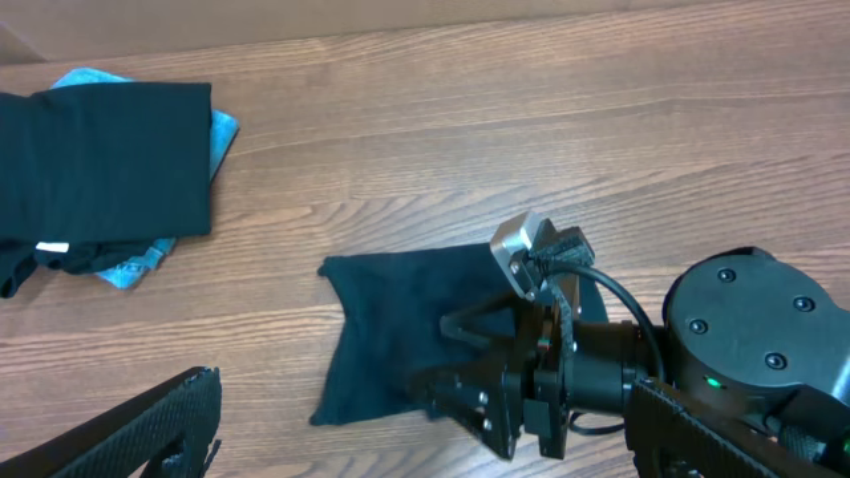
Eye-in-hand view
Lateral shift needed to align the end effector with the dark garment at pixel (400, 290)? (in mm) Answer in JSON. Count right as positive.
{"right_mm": -30}
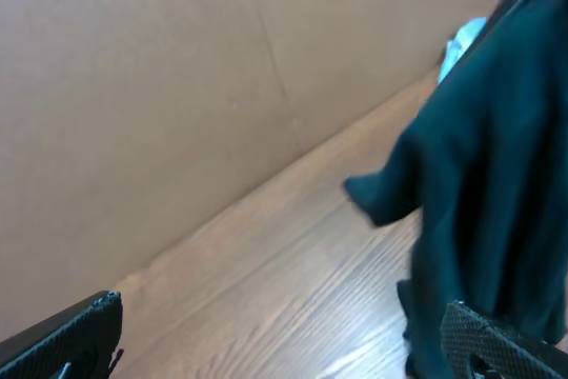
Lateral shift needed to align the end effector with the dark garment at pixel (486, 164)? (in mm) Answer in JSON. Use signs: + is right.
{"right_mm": 86}
